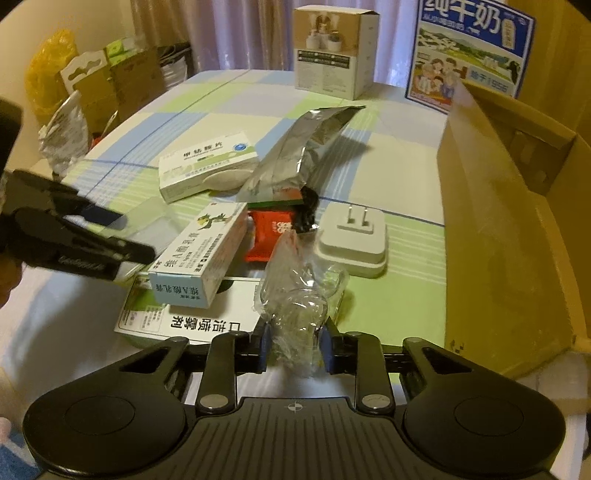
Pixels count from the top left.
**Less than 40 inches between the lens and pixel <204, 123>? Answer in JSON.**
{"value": true}

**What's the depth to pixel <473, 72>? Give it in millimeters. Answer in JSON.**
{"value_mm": 343}

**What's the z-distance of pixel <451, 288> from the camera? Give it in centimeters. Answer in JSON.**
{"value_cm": 20.7}

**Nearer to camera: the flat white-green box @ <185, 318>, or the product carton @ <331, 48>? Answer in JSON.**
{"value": "flat white-green box"}

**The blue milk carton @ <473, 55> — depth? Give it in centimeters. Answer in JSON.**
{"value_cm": 31.9}

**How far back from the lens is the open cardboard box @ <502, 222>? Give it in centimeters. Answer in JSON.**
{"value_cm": 13.3}

